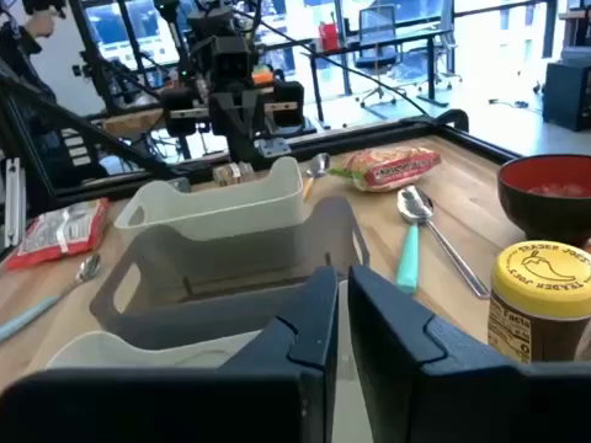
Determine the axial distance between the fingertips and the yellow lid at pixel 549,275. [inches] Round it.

3

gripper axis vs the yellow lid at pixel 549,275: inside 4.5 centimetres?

Nope

